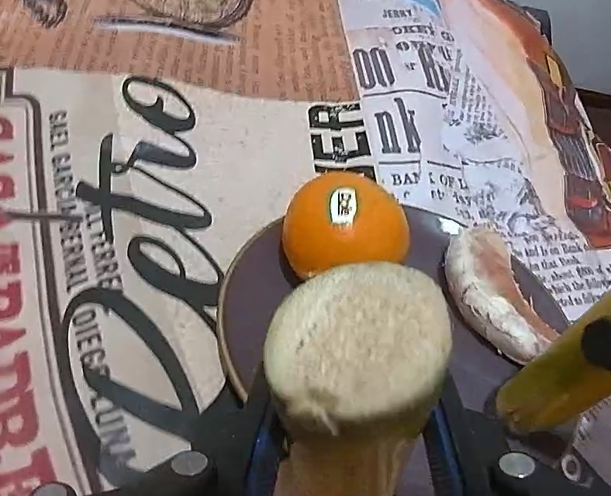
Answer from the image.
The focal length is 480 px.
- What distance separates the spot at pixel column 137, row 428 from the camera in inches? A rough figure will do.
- 7 inches
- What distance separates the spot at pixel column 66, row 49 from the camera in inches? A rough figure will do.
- 12 inches
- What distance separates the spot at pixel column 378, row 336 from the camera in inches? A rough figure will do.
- 4 inches
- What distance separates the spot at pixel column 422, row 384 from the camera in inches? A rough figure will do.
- 4 inches
